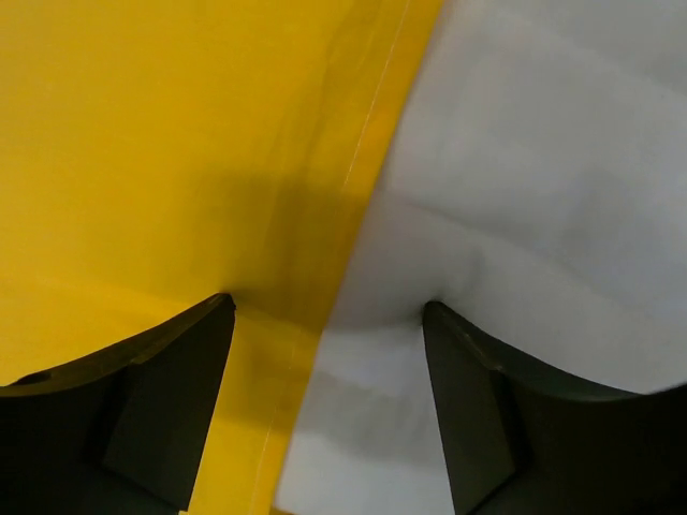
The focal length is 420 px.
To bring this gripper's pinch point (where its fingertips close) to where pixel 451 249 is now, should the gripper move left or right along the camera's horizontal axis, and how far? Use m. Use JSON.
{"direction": "right", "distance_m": 0.042}

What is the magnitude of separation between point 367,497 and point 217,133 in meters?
0.147

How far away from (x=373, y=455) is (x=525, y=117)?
0.432 ft

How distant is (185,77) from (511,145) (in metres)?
0.105

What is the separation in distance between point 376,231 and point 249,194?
4.4 centimetres

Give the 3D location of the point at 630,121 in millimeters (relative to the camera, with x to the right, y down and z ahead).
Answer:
(88, -43, 128)

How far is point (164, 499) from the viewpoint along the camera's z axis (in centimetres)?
9.8

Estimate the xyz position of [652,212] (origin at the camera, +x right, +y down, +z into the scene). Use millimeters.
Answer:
(99, -16, 134)

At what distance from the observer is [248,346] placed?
0.156 m

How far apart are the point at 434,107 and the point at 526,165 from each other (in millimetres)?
34

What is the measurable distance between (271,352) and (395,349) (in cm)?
4.6

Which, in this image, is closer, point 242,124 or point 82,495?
point 82,495

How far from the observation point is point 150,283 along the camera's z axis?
0.147m

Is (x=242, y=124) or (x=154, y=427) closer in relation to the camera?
(x=154, y=427)

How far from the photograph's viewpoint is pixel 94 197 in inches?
5.54

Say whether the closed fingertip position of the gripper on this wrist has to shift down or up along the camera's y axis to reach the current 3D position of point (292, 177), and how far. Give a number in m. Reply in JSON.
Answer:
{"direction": "up", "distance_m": 0.044}

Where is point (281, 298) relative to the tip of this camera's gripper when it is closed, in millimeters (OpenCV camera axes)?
(-16, -3, 2)

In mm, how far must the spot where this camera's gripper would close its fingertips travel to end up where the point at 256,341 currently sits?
30

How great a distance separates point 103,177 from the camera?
0.139 m

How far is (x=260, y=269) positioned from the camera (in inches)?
5.81

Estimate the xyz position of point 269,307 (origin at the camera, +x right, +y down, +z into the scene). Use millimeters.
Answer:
(-27, 17, 152)

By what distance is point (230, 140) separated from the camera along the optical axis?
13.7cm

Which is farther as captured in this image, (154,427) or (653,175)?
(653,175)

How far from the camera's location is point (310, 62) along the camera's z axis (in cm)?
13.0

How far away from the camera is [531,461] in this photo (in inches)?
2.61
